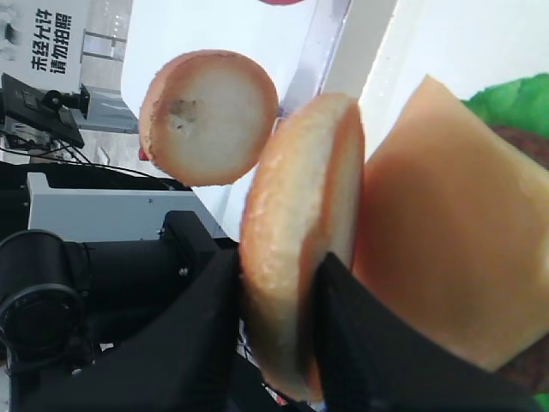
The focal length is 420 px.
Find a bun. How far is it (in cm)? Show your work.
Position in the image: (210, 106)
Endpoints: (175, 178), (238, 54)
Size in pixels = sqrt((238 - 175)^2 + (178 - 54)^2) = 139 px
Actual size ≈ 8.9 cm
Depth = focal length * actual size / size in pixels = 420 * 8.9 / 139 = 26.9 cm
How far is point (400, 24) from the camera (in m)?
0.231
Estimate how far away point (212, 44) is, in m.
0.401
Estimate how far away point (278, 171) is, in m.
0.099
